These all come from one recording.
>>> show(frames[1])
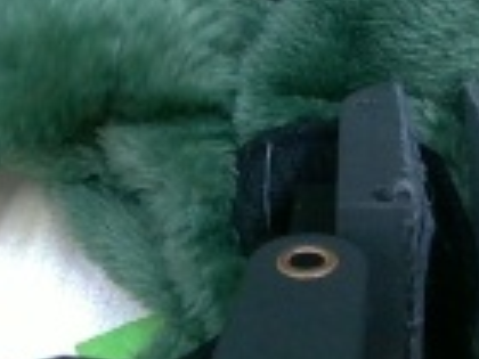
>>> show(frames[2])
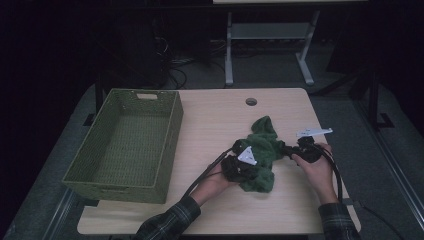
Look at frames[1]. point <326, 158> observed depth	9.7 centimetres
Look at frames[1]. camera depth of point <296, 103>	10.5 centimetres
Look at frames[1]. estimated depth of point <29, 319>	10.7 centimetres
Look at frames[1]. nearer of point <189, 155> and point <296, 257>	point <296, 257>
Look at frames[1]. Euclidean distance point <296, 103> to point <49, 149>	3.4 centimetres
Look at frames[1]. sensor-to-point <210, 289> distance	9.6 centimetres
